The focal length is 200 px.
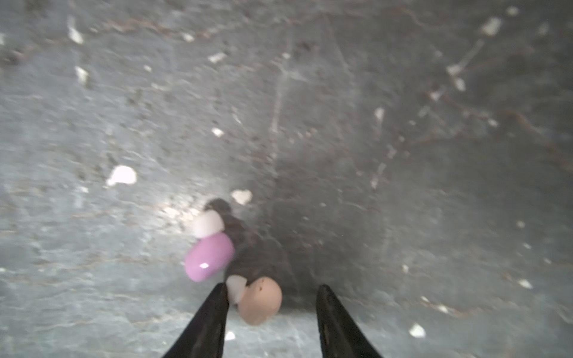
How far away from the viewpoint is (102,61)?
0.246 ft

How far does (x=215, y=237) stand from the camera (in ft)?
0.27

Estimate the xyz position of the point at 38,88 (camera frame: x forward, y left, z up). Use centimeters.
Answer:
(7.7, 9.2, 3.3)

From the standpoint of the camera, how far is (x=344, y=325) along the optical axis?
0.225ft

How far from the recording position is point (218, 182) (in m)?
0.09

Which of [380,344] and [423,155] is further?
[380,344]

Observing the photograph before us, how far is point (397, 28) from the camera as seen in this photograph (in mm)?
73

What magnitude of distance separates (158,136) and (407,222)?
11.3 cm

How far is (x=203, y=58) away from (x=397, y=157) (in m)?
0.09

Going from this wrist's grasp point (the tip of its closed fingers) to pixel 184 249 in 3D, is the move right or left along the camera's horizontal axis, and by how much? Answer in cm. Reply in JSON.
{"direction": "left", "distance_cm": 4.3}

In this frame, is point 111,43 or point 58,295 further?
point 58,295

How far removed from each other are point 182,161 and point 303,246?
63 mm

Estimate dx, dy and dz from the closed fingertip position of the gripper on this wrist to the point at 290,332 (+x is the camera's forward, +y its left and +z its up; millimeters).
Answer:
(9, -7, -23)

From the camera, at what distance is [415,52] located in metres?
0.07

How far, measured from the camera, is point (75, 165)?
84 millimetres

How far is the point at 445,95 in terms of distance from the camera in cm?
7.9

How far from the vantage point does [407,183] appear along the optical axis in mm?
87

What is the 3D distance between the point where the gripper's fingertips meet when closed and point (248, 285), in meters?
0.01

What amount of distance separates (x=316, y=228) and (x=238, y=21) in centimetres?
8.3

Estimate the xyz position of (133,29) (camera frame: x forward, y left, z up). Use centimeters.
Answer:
(7.3, 5.2, 5.1)

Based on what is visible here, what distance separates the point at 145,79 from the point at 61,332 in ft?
0.42

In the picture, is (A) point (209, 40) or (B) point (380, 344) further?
(B) point (380, 344)

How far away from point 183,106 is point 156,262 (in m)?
0.07

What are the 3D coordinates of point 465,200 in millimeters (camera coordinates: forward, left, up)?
(89, -84, -9)

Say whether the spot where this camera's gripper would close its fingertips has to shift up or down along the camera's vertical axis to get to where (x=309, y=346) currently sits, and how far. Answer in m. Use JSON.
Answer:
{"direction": "down", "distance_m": 0.032}
